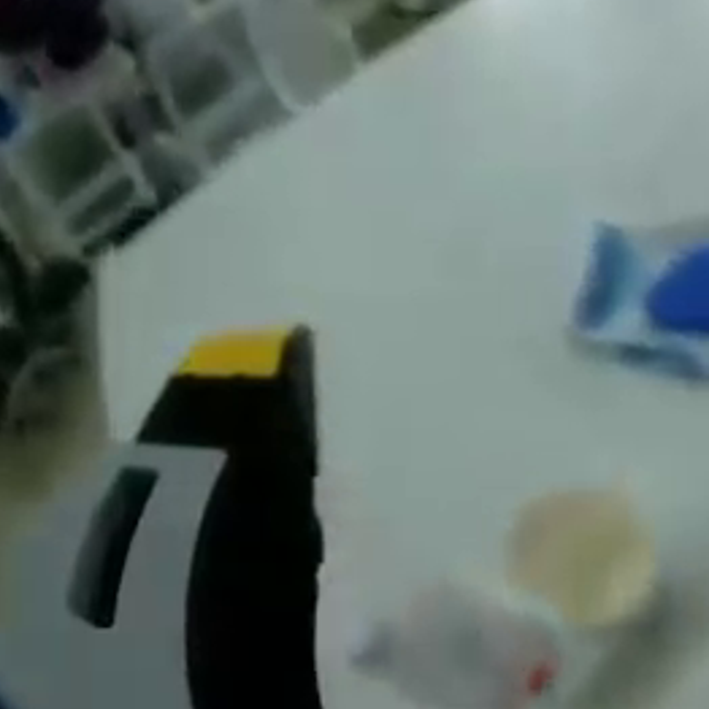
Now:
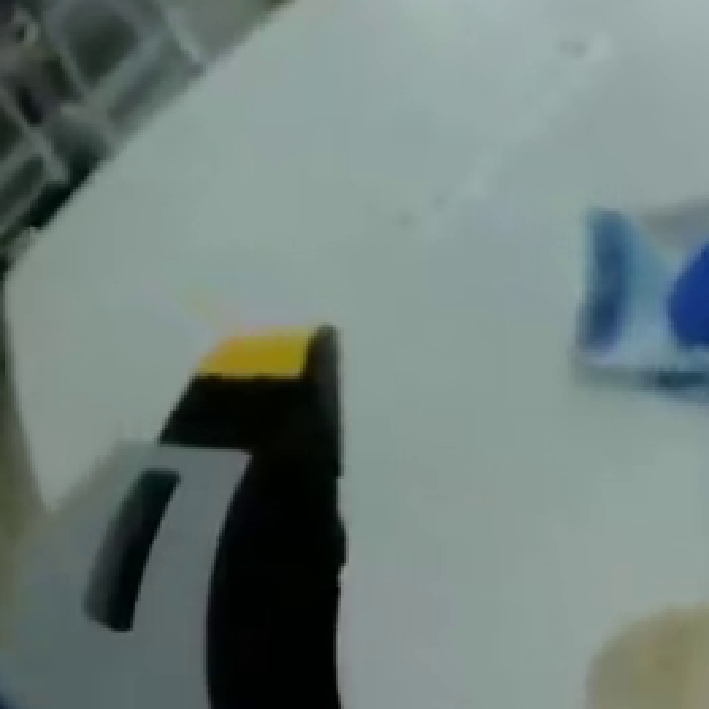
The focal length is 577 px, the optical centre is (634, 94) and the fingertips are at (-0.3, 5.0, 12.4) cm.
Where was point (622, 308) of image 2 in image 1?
[610, 298]
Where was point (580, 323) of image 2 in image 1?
[576, 308]
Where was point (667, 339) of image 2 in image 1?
[642, 323]
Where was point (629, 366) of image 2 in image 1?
[609, 341]
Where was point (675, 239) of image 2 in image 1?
[660, 250]
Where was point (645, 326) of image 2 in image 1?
[626, 312]
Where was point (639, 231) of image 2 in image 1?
[632, 242]
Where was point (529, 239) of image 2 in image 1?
[549, 249]
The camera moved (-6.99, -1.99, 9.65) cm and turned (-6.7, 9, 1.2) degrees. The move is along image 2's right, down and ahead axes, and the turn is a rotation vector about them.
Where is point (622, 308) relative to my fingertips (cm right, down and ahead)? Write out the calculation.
Same point in image 1: (610, 298)
Lens distortion: small
With the camera's turn undone = (610, 298) rotated by (6.7, -9, -1.2) degrees = (524, 229)
Parallax in x = 524 - 622 = -98 px
Pixels from centre = 524 - 634 = -110 px
Depth = (focal length · move right - pixels from centre · move ahead) / parallax = (577 · (-6.99) - (-110) · 9.65) / (-98) = (-4033.23 - (-1061.5)) / (-98) = -2971.73 / (-98) = 30.3 cm
Right of the camera ≈ -0.7 cm
Down from the camera ≈ 11.8 cm
Offset = (right, down, depth) - fingertips = (-0.7, 11.8, 30.3) - (-0.3, 5.0, 12.4) = (-0.4, 6.8, 17.9) cm
Between the fingers? no
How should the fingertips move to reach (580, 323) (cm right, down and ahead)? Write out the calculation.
Same point in image 1: (576, 308)
Lens distortion: small
With the camera's turn undone = (576, 308) rotated by (6.7, -9, -1.2) degrees = (490, 241)
Parallax in x = 490 - 580 = -90 px
Pixels from centre = 490 - 634 = -144 px
Depth = (focal length · move right - pixels from centre · move ahead) / parallax = (577 · (-6.99) - (-144) · 9.65) / (-90) = (-4033.23 - (-1389.6)) / (-90) = -2643.63 / (-90) = 29.4 cm
Right of the camera ≈ -2.9 cm
Down from the camera ≈ 12.4 cm
Offset = (right, down, depth) - fingertips = (-2.9, 12.4, 29.4) - (-0.3, 5.0, 12.4) = (-2.6, 7.4, 17.0) cm
Between the fingers? no
